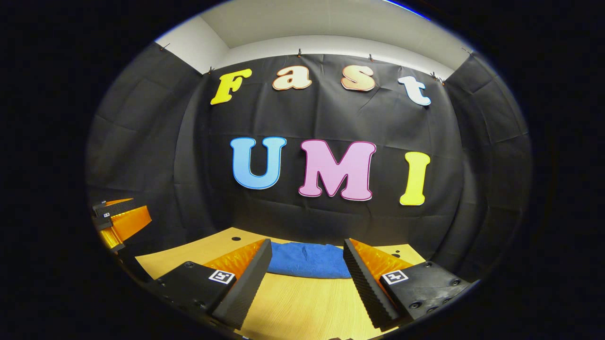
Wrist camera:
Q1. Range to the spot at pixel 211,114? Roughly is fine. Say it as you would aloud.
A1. eighty-three centimetres

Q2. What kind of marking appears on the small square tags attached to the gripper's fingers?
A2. The tags bear a black-and-white marker pattern.

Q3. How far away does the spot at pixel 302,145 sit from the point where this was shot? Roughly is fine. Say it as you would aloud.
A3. seventy-three centimetres

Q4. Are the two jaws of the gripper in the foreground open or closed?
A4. They are open.

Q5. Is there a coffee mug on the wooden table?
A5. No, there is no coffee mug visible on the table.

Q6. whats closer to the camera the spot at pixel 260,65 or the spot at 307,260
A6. the spot at 307,260

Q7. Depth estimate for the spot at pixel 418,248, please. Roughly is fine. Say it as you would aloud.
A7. sixty-two centimetres

